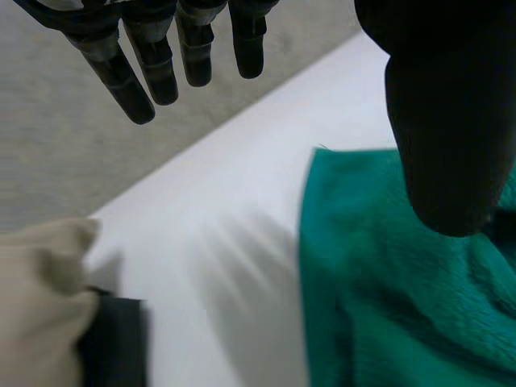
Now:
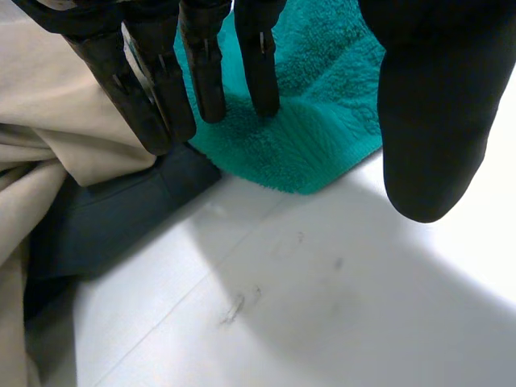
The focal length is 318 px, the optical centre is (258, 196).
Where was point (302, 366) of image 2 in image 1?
out of view
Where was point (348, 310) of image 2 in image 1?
out of view
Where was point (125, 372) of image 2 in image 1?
out of view
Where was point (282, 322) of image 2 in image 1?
out of view
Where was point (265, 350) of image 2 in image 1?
out of view
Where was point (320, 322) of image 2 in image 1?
out of view
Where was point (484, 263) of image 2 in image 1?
out of view
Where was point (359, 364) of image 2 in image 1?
out of view
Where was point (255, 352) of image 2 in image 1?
out of view
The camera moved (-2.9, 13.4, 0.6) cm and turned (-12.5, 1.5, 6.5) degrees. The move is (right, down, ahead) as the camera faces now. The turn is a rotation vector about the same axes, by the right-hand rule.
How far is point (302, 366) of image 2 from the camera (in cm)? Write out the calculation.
In image 1: out of view, so can't triangulate
Estimated depth ≈ 14.4 cm
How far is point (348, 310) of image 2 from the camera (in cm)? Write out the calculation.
In image 1: out of view, so can't triangulate
Estimated depth ≈ 14.9 cm
